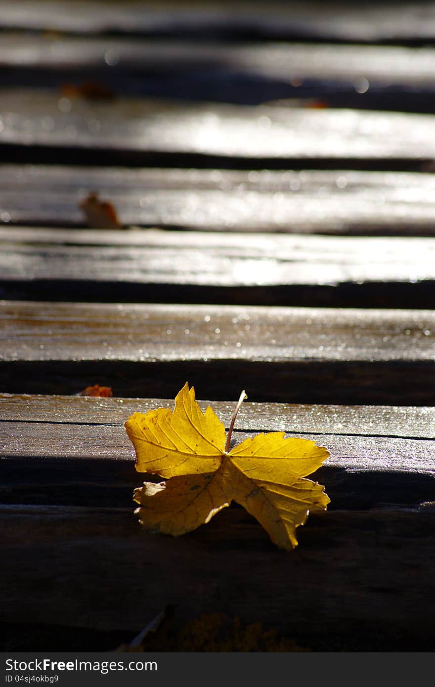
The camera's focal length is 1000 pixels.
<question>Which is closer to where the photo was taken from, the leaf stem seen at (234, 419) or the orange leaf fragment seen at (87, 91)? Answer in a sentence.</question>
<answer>The nearer one is the leaf stem.</answer>
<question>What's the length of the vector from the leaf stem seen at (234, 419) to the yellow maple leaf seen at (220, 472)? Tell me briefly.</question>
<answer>Best guess: 23 millimetres.</answer>
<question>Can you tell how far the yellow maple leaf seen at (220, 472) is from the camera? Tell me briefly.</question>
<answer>Maybe 405 millimetres.</answer>
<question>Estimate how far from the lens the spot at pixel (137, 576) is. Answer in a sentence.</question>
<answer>It's roughly 391 millimetres from the lens.</answer>
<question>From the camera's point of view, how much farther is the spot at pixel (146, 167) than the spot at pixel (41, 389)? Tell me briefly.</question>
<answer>Estimated 250 millimetres.</answer>
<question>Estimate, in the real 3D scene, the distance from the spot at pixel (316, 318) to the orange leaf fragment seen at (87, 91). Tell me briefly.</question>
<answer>About 397 millimetres.</answer>
